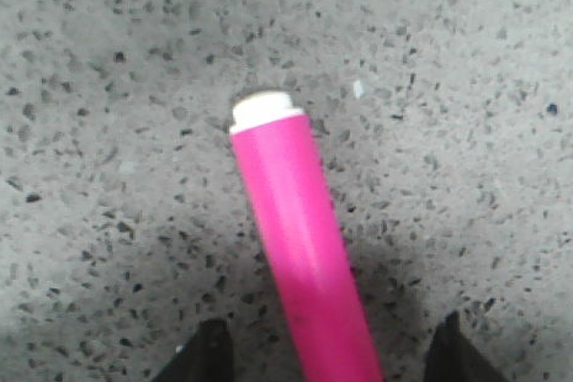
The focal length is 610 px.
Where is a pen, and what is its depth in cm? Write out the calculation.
Pixel: (312, 319)
Endpoints: (287, 319), (359, 297)
Size in the image = √((359 - 287)² + (319 - 297)²) = 75 px
True size ≈ 1.5 cm
Distance from the camera = focal length × true size / size in the image = 610 × 1.5 / 75 = 12.2 cm
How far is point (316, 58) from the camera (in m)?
0.130
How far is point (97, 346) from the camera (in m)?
0.123
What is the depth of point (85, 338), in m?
0.122
